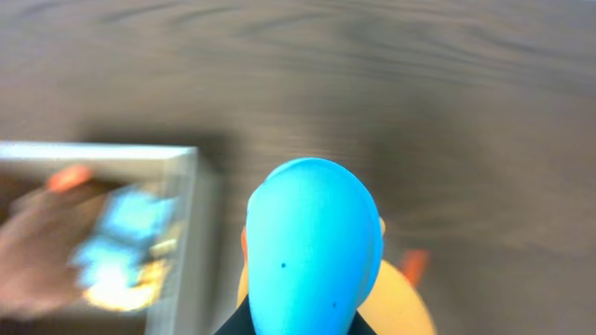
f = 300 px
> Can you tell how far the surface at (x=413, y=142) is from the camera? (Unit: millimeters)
Approximately 351 millimeters
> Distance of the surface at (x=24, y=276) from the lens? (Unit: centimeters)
Approximately 23.8 centimeters
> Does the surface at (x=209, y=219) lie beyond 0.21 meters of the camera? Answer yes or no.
Yes
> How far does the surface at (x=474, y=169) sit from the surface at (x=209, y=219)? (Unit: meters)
Approximately 0.302 meters
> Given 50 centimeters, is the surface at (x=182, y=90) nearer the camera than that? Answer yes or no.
Yes
